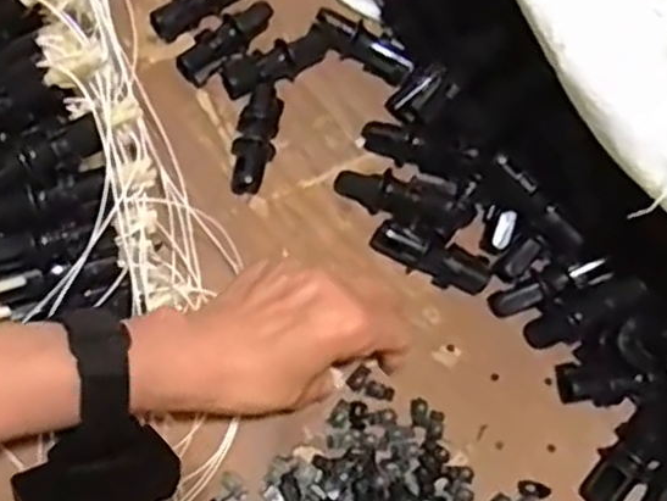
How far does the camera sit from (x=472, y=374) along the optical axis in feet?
1.61

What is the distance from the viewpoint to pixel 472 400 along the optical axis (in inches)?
19.09

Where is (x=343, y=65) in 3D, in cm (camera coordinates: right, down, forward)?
(0.4, -11.6, 53.9)

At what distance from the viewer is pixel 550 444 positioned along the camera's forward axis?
48.3 centimetres

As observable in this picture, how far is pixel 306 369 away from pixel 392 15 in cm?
25.2

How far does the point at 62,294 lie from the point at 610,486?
30.0cm

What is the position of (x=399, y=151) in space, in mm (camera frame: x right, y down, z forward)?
(38, -60, 524)

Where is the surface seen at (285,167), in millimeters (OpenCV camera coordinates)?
(-30, -50, 511)

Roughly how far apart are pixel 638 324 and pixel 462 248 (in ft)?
0.33

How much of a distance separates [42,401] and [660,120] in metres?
0.29

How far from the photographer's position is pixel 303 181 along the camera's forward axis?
0.51 metres

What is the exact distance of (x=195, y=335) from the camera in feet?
1.26

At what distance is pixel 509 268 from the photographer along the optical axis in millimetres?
504

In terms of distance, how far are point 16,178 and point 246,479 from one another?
19.3 centimetres

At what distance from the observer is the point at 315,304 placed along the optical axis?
0.40 meters

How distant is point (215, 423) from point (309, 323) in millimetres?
96

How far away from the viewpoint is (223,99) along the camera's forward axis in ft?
1.70

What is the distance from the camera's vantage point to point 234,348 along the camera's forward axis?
1.259 ft
